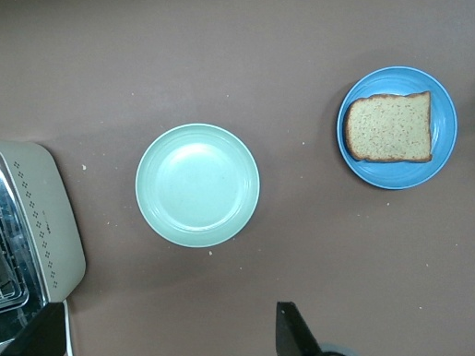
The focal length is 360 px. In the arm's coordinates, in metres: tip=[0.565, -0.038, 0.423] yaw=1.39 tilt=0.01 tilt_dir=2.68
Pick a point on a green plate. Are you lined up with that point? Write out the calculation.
Green plate: pixel (196, 184)
Where the gripper would land: (188, 192)
Gap right in the picture ≈ 0.015 m
Gap up in the picture ≈ 0.013 m
Picture right, in the arm's axes = (cos(yaw), sin(yaw)) = (cos(1.39), sin(1.39)) = (0.180, 0.984)
Picture up, in the arm's axes = (-sin(yaw), cos(yaw)) = (-0.984, 0.180)
Move = gap right · picture right + gap up · picture up = 0.015 · (0.180, 0.984) + 0.013 · (-0.984, 0.180) = (-0.010, 0.017) m
Goal = tip + move = (0.565, -0.038) + (-0.010, 0.017) = (0.555, -0.021) m
Distance to move = √((-0.010)² + 0.017²) = 0.01972 m
Lined up (within 0.02 m)? 0.01972 < 0.02, so yes
